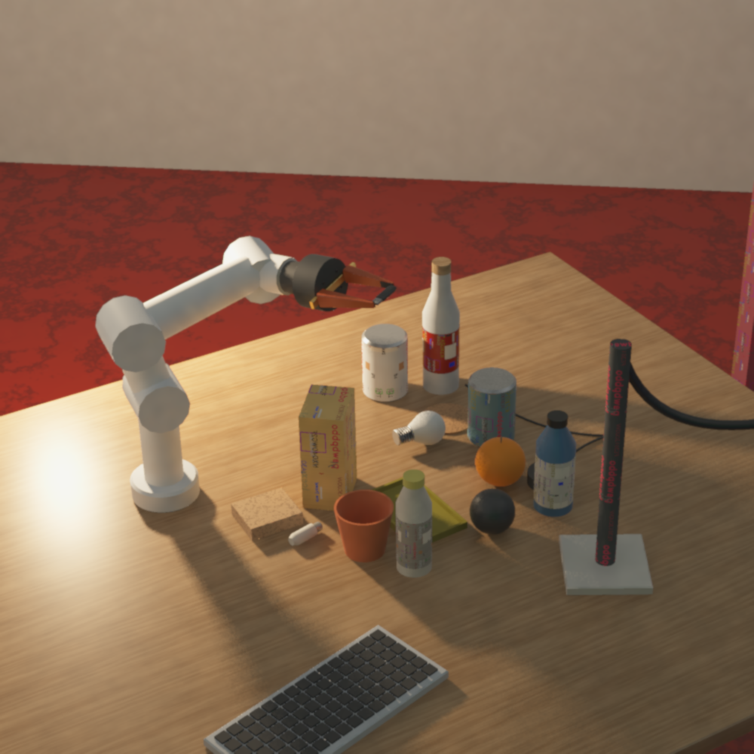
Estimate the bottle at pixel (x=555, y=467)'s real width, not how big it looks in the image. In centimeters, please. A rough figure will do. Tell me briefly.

Something like 6cm.

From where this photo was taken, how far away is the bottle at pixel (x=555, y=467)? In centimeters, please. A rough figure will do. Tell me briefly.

Close to 239cm.

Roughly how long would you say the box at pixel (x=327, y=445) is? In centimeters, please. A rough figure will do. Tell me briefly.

18cm end to end.

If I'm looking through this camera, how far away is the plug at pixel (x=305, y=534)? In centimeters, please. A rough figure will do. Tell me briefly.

238cm from the camera.

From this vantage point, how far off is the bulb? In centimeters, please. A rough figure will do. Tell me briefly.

Depth: 256cm.

